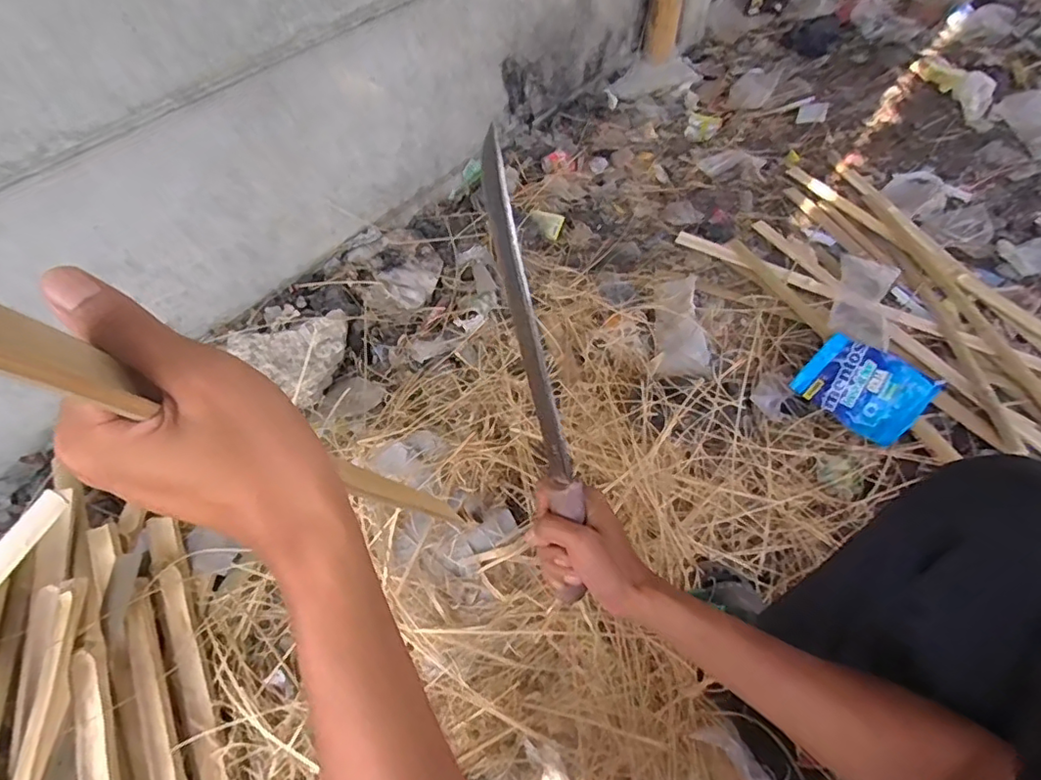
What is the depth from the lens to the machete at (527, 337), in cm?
46.7
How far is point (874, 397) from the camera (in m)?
0.986
